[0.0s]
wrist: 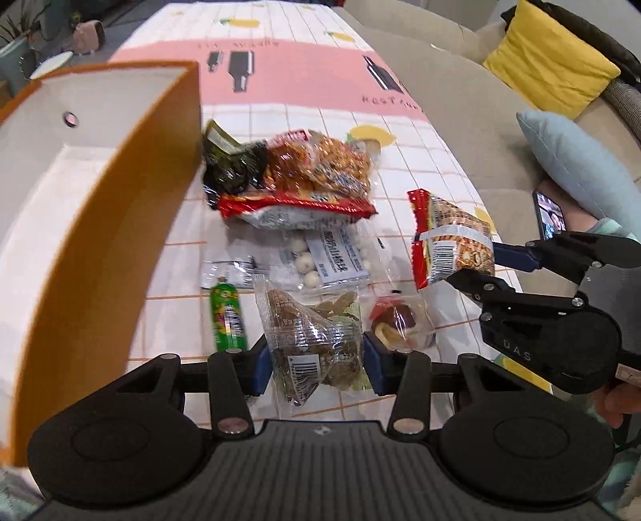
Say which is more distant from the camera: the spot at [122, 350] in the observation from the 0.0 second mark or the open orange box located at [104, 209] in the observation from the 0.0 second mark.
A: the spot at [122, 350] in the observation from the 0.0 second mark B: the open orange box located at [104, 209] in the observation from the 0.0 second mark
A: the spot at [122, 350] in the observation from the 0.0 second mark
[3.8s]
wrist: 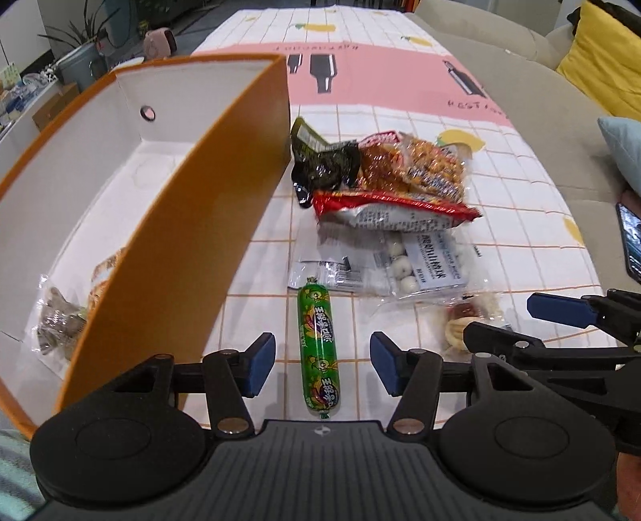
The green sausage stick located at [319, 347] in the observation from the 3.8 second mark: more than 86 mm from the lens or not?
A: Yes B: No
A: Yes
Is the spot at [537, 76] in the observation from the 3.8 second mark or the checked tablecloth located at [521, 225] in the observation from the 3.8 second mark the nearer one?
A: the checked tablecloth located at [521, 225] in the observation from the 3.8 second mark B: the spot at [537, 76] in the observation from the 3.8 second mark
A: the checked tablecloth located at [521, 225] in the observation from the 3.8 second mark
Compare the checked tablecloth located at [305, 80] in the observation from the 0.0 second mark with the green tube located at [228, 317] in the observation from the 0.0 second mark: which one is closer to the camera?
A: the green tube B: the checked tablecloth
A: the green tube
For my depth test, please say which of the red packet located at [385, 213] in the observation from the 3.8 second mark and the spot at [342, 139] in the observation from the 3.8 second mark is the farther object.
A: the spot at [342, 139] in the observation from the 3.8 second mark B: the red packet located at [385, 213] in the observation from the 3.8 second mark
A: the spot at [342, 139] in the observation from the 3.8 second mark
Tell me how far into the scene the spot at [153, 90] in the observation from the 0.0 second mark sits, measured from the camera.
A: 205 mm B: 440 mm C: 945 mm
A: 205 mm
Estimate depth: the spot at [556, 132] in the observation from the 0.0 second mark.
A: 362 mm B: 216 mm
A: 362 mm
